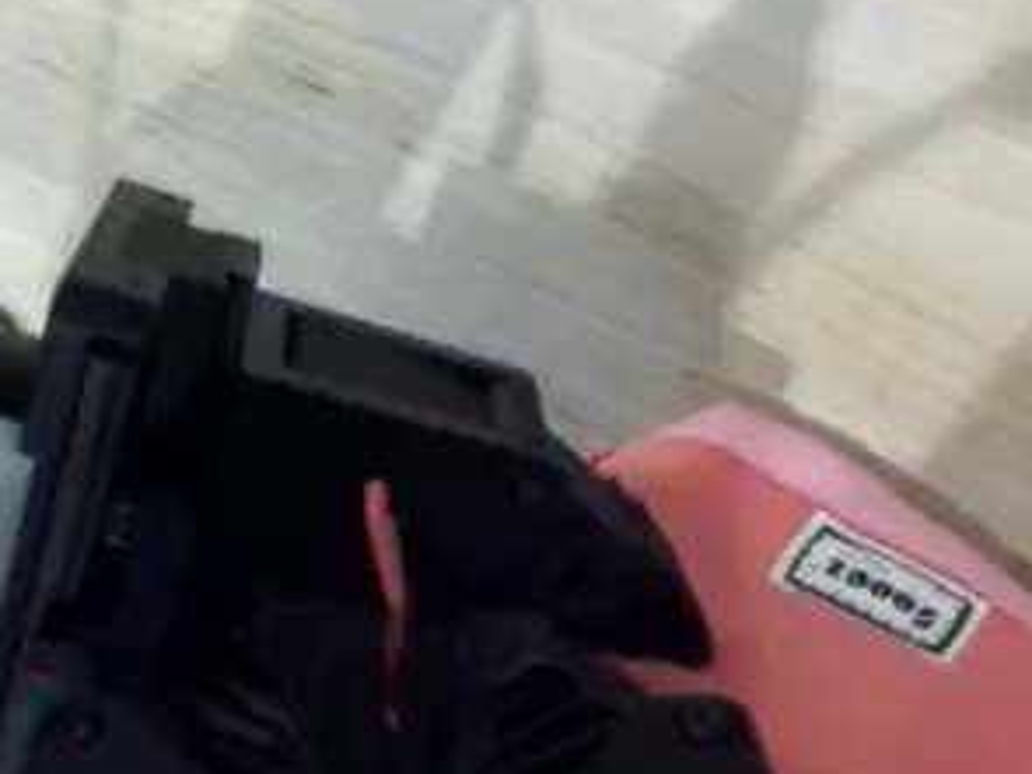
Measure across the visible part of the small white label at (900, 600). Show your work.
Physical size ≈ 3.8 cm
Opposite edges: (787, 544), (972, 636)
Size in pixels = √((972 − 787)² + (636 − 544)²) = 207 px
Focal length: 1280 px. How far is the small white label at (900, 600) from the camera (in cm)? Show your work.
Depth = focal length × physical size ÷ size in pixels = 1280 × 3.8 ÷ 207 = 23.5 cm
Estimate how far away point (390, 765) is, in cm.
16.5
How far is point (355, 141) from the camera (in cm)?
32.4
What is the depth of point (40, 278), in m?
0.375
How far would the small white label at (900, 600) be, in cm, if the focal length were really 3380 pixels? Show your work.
Depth = focal length × physical size ÷ size in pixels = 3380 × 3.8 ÷ 207 = 62.0 cm
